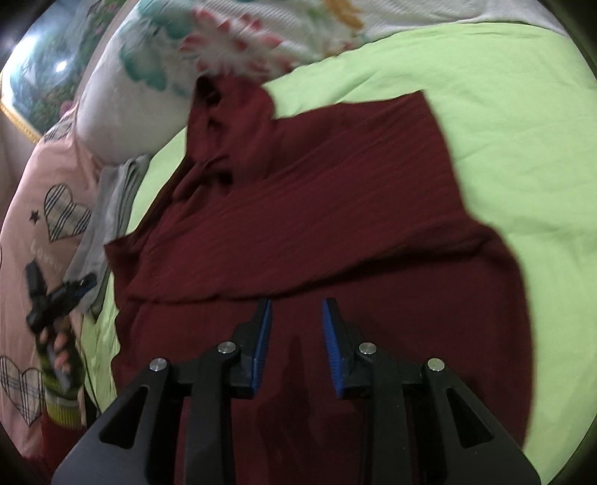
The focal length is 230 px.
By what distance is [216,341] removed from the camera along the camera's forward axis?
188 mm

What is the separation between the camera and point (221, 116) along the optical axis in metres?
0.335

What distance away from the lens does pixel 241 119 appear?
0.294 meters

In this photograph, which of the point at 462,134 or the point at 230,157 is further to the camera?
the point at 230,157

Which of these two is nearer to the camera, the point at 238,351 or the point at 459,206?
the point at 238,351

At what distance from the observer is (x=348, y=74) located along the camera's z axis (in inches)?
9.78

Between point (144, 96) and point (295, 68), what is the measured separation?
0.369 meters

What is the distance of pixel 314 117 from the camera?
23.4cm

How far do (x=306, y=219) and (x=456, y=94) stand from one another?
21.0cm

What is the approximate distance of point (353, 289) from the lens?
5.62 inches

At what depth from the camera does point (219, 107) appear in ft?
1.119

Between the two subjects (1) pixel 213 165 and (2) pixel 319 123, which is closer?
(2) pixel 319 123

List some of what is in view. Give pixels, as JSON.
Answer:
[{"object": "floral pillow", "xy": [209, 49]}, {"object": "pink heart-print cover", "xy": [49, 223]}, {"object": "green sheet", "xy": [522, 111]}]

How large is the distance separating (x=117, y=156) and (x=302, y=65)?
0.638 metres

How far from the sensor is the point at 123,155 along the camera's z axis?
0.546 metres

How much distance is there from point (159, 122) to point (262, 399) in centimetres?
62.4

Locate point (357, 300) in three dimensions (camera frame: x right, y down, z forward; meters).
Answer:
(0.038, 0.033, 0.138)

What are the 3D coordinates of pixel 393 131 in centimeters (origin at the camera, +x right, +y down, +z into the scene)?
(8.8, -10.4, 17.7)
